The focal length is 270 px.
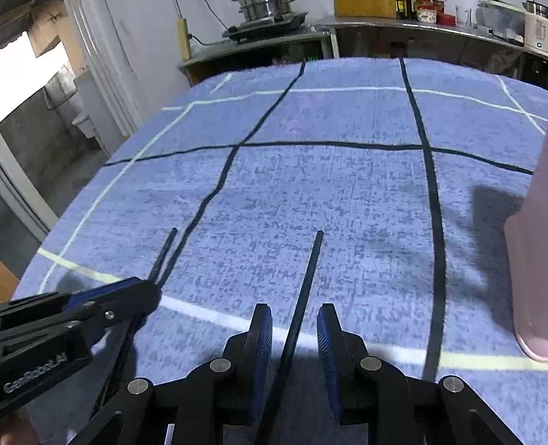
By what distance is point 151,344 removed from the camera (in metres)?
0.13

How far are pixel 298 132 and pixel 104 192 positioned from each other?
22.9cm

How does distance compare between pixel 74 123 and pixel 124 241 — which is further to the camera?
pixel 74 123

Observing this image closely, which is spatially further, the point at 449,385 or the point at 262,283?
the point at 262,283

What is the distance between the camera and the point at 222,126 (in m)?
0.30

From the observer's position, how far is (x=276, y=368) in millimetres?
111

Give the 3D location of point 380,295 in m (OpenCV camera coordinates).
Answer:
(0.052, 0.035, 0.122)

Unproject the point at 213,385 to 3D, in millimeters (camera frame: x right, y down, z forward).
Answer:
(-18, 45, 65)

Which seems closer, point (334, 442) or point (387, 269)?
point (334, 442)

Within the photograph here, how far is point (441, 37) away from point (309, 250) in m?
1.46

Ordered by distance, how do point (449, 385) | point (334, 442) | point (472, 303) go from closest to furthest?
point (449, 385)
point (334, 442)
point (472, 303)

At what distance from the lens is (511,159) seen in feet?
0.53

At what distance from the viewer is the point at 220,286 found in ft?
0.49

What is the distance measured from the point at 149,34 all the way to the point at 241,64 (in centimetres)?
49.3

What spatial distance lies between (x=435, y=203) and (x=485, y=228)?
0.120 feet

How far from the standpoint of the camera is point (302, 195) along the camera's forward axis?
185 mm

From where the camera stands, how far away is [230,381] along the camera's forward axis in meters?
0.07

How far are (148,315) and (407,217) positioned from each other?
168 millimetres

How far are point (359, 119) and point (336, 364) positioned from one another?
229 mm

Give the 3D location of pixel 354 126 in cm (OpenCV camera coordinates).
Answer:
(7.2, -9.0, 23.3)

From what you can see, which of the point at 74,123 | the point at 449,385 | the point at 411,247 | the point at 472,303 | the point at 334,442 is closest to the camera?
the point at 449,385

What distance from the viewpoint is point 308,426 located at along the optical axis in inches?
3.49

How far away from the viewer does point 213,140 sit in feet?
0.92
